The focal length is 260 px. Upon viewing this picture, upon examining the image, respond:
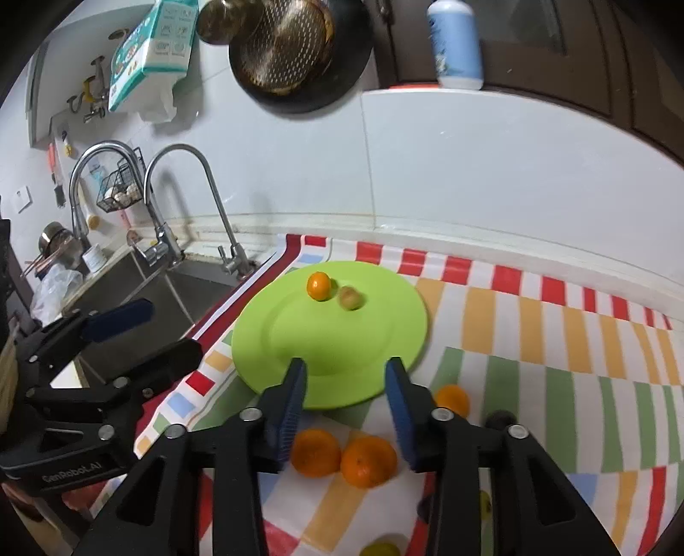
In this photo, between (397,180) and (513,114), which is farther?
(397,180)

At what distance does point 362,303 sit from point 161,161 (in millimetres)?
627

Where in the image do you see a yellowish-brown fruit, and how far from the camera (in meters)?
(349, 296), 0.309 meters

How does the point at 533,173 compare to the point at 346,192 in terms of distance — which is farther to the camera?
the point at 346,192

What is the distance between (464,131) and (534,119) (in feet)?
0.307

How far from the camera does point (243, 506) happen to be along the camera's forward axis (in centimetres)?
4.1

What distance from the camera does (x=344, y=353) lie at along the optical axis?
0.264 metres

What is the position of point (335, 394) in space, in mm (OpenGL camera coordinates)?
(-9, -87, -218)

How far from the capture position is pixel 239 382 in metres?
0.254

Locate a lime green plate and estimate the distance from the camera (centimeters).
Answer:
(334, 342), 27.7 centimeters

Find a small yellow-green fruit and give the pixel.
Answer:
[381, 550]

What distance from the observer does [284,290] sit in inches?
13.55

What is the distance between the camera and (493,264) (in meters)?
0.322

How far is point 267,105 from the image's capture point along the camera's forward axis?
11.82 inches

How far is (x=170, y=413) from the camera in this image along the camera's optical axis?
224mm

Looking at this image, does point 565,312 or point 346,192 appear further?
point 346,192

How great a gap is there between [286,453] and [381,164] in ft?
1.127

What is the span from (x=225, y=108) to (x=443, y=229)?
42.0 centimetres

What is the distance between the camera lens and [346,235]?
404 millimetres

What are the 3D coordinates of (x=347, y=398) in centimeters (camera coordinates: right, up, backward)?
(0.1, -8.8, -21.0)
